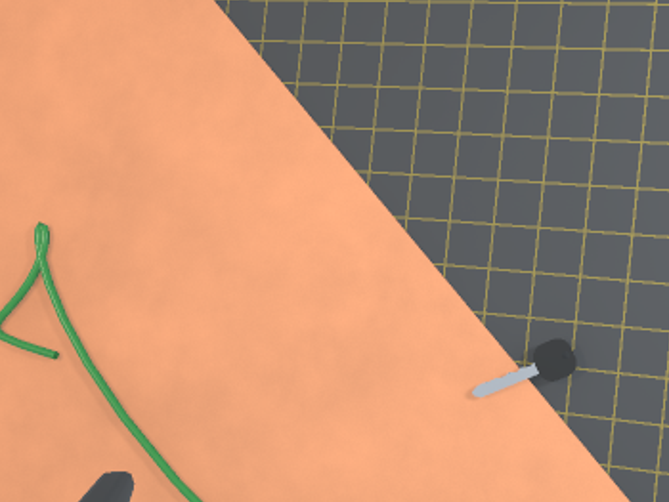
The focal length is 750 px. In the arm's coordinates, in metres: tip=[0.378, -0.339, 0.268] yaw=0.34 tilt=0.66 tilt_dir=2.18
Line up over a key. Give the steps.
Key: at (541, 365)
Where the gripper would land, going straight down: (519, 389)
Gap right in the picture: about 0.011 m
Gap up in the picture: about 0.012 m
Picture right, in the arm's axes = (cos(yaw), sin(yaw)) = (cos(0.34), sin(0.34)) = (0.943, 0.333)
Picture up, in the arm's axes = (-sin(yaw), cos(yaw)) = (-0.333, 0.943)
Move = gap right * picture right + gap up * picture up = 0.011 * (0.943, 0.333) + 0.012 * (-0.333, 0.943) = (0.006, 0.015) m
Target = tip + move = (0.378, -0.339) + (0.006, 0.015) = (0.384, -0.324) m
Distance to move = sqrt(0.006^2 + 0.015^2) = 0.016 m
Already lined up (within 0.02 m)? 0.016 < 0.02, so yes
